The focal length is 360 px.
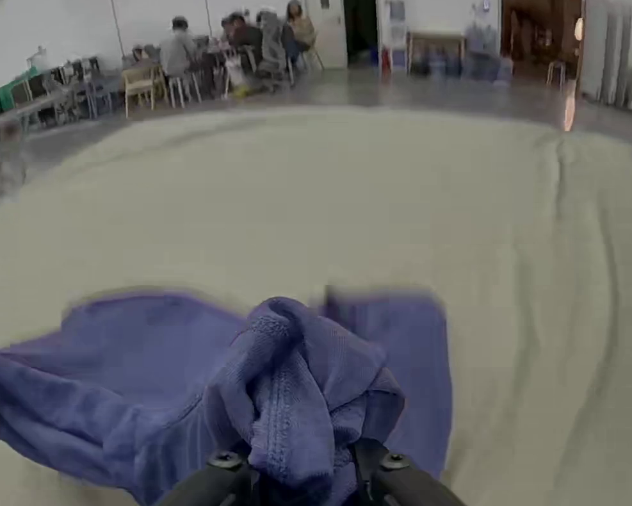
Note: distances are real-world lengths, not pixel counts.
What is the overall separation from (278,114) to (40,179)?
81.1 centimetres

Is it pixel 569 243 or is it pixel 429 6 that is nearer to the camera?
pixel 569 243

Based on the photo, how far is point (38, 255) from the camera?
52.7 centimetres

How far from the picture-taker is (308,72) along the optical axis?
20.628 ft

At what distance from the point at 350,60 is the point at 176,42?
365.9 centimetres

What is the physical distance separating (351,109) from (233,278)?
0.872 metres

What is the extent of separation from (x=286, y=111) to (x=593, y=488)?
1.219 meters

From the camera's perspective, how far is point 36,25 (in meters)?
6.918

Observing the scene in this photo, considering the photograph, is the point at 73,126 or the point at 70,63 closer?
the point at 73,126

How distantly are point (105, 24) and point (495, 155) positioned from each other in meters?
9.663

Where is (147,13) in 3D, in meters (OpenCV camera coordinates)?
(-3.655, -5.408, 6.448)

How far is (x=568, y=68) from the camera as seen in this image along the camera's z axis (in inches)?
226.35

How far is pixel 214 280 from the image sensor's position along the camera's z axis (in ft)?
1.383

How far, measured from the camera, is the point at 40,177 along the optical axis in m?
0.960

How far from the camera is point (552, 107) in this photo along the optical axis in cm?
391.8

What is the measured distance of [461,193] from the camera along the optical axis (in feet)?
1.875

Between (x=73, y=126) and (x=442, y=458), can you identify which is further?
(x=73, y=126)

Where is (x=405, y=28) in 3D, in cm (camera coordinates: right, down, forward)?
(159.1, -401.4, 561.3)

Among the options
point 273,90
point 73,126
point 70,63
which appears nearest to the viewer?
point 273,90

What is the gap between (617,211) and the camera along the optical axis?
512mm

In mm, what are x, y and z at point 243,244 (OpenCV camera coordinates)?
(-98, -11, 482)

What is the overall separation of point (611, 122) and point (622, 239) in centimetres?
492.7

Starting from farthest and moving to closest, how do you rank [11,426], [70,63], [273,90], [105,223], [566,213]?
[70,63] → [273,90] → [105,223] → [566,213] → [11,426]
